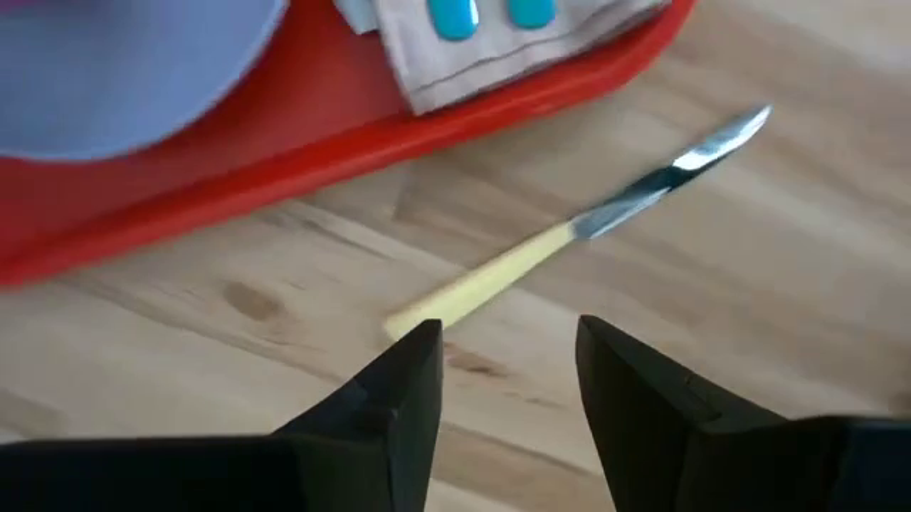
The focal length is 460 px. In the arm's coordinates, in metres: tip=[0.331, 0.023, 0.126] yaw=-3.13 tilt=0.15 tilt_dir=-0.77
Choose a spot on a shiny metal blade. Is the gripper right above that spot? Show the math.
Shiny metal blade: at (706, 154)
Going straight down, the gripper lands at: (514, 229)
Offset right in the picture ≈ 0.093 m
Offset up in the picture ≈ 0.039 m
Picture right, in the arm's axes = (cos(yaw), sin(yaw)) = (cos(-3.13), sin(-3.13)) = (-1.000, -0.012)
Picture up, in the arm's axes = (-sin(yaw), cos(yaw)) = (0.012, -1.000)
Move = offset right · picture right + offset up · picture up = 0.093 · (-1.000, -0.012) + 0.039 · (0.012, -1.000) = (-0.093, -0.040) m
Target = tip + move = (0.331, 0.023) + (-0.093, -0.040) = (0.238, -0.017) m
Length of the move = √((-0.093)² + (-0.040)²) = 0.101 m
Lined up (within 0.02 m)? 0.101 ≥ 0.02, so no
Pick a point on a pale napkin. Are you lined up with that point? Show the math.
Pale napkin: at (447, 70)
Going straight down, the gripper lands at: (514, 229)
Offset right in the picture ≈ -0.031 m
Offset up in the picture ≈ 0.074 m
Picture right, in the arm's axes = (cos(yaw), sin(yaw)) = (cos(-3.13), sin(-3.13)) = (-1.000, -0.012)
Picture up, in the arm's axes = (-sin(yaw), cos(yaw)) = (0.012, -1.000)
Move = offset right · picture right + offset up · picture up = -0.031 · (-1.000, -0.012) + 0.074 · (0.012, -1.000) = (0.032, -0.074) m
Target = tip + move = (0.331, 0.023) + (0.032, -0.074) = (0.363, -0.051) m
Length of the move = √(0.032² + (-0.074)²) = 0.081 m
Lined up (within 0.02 m)? 0.081 ≥ 0.02, so no
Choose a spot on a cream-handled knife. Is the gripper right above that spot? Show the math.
Cream-handled knife: at (457, 299)
Going straight down, the gripper lands at: (514, 229)
Offset right in the picture ≈ -0.029 m
Offset up in the picture ≈ -0.039 m
Picture right, in the arm's axes = (cos(yaw), sin(yaw)) = (cos(-3.13), sin(-3.13)) = (-1.000, -0.012)
Picture up, in the arm's axes = (-sin(yaw), cos(yaw)) = (0.012, -1.000)
Move = offset right · picture right + offset up · picture up = -0.029 · (-1.000, -0.012) + (-0.039) · (0.012, -1.000) = (0.029, 0.039) m
Target = tip + move = (0.331, 0.023) + (0.029, 0.039) = (0.360, 0.062) m
Length of the move = √(0.029² + 0.039²) = 0.049 m
Lined up (within 0.02 m)? 0.049 ≥ 0.02, so no
